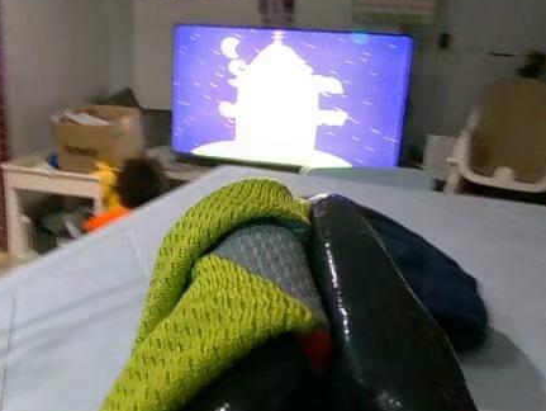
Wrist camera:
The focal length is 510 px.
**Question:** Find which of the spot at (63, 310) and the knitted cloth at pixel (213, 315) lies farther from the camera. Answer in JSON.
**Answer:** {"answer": "spot at (63, 310)"}

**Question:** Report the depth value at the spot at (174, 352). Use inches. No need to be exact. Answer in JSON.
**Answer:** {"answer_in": 2}

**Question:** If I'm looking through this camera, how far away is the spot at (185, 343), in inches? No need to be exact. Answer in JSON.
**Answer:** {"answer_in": 2}

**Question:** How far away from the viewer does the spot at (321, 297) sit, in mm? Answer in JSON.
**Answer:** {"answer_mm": 68}

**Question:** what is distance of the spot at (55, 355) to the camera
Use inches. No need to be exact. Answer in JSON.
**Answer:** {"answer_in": 14}

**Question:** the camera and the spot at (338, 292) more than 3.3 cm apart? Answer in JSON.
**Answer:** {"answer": true}

